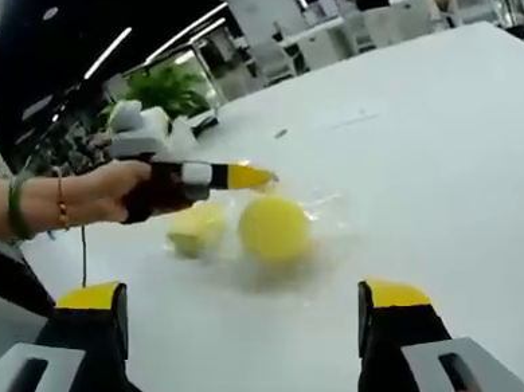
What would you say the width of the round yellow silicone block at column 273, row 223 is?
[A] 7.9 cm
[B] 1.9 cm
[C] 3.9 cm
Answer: [A]
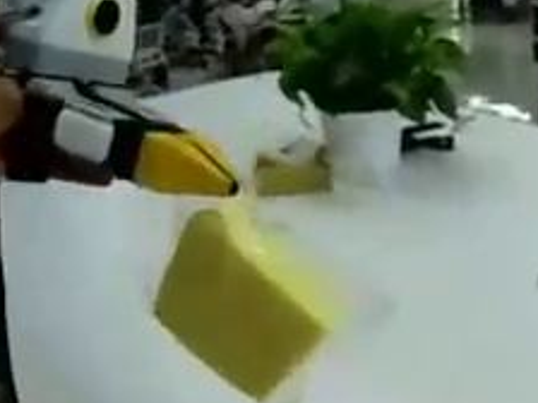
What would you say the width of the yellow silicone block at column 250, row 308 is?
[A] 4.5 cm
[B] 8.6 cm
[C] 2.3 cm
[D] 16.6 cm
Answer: [B]
